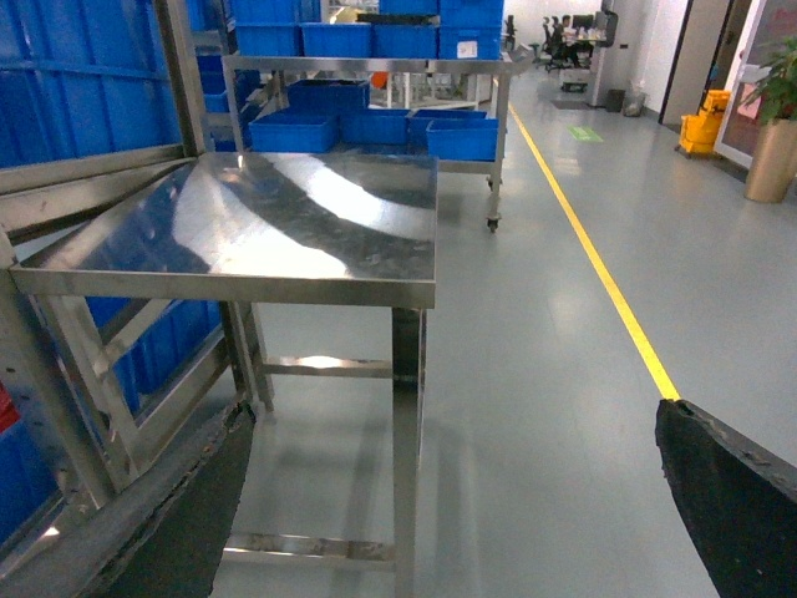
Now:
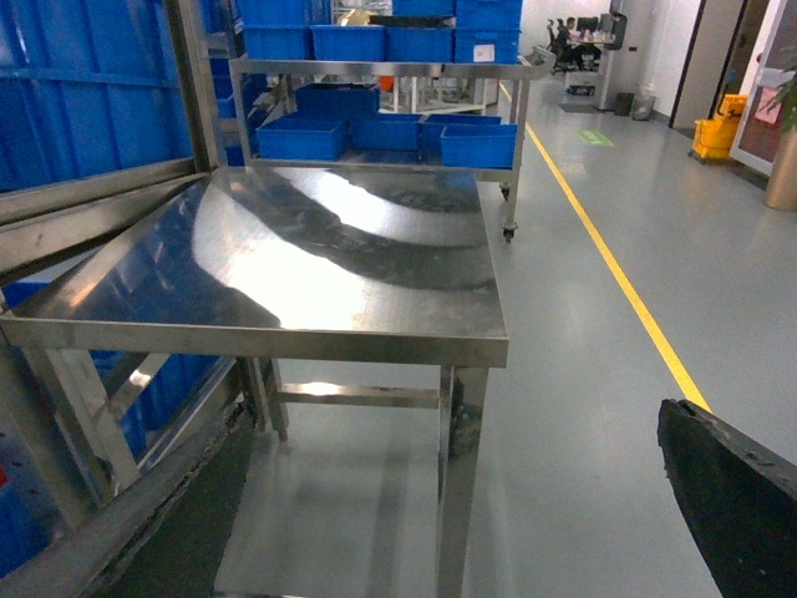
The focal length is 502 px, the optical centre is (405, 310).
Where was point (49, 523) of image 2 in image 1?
[54, 457]
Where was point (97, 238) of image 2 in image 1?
[93, 209]
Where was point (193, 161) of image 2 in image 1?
[182, 147]
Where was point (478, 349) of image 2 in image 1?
[410, 291]
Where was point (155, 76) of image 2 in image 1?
[146, 69]
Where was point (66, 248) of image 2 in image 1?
[66, 216]
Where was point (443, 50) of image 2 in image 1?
[428, 46]
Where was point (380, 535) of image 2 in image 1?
[356, 492]
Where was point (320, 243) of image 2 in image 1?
[288, 213]
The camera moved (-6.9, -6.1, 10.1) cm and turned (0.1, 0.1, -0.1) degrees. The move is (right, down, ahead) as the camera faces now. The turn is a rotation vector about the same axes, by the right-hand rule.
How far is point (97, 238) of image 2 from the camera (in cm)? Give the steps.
In image 1: (93, 209)
Lens distortion: small
Without the rotation = (93, 209) rotated by (-0.1, -0.1, 0.1) degrees = (92, 209)
Parallax in y = 209 − 238 = -29 px
Pixels from centre = 209 − 310 = -101 px
Depth = (focal length × move down − pixels from centre × move ahead) ÷ parallax = (502 × (-6.1) − (-101) × 10.1) ÷ (-29) = (-3062.2 − (-1020.1)) ÷ (-29) = -2042.1 ÷ (-29) = 70.4 cm
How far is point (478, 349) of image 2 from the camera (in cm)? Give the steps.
In image 1: (410, 291)
Lens distortion: small
Without the rotation = (410, 291) rotated by (-0.1, -0.1, 0.1) degrees = (409, 292)
Parallax in x = 409 − 478 = -69 px
Pixels from centre = 409 − 405 = 4 px
Depth = (focal length × move right − pixels from centre × move ahead) ÷ parallax = (502 × (-6.9) − 4 × 10.1) ÷ (-69) = (-3463.8 − 40.4) ÷ (-69) = -3504.2 ÷ (-69) = 50.8 cm
